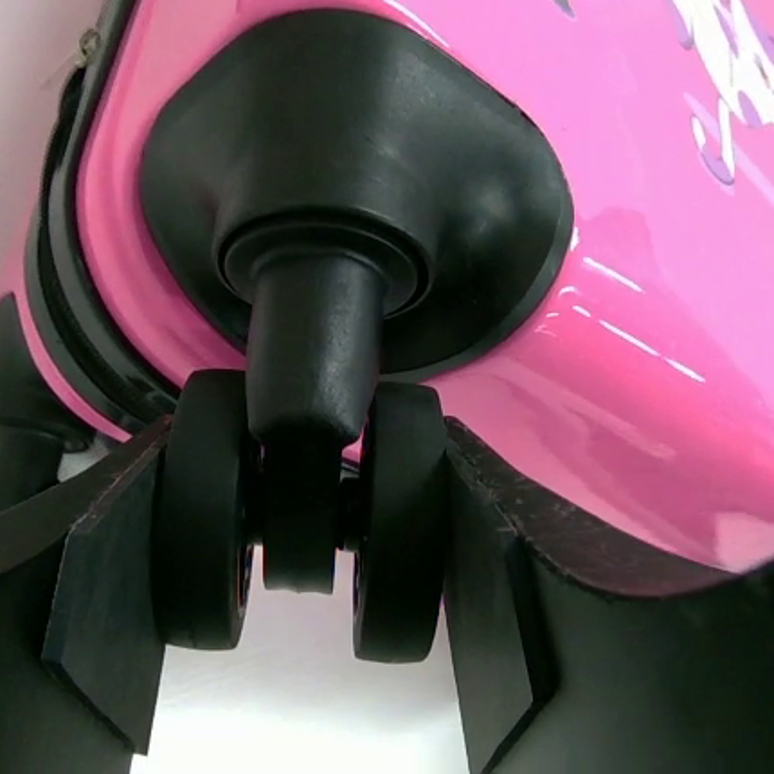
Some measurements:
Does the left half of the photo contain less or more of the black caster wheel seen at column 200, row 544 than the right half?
More

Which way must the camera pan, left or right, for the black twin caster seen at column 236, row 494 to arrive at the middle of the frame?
Left

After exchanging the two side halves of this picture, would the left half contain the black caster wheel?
No

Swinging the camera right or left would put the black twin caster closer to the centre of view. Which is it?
Left

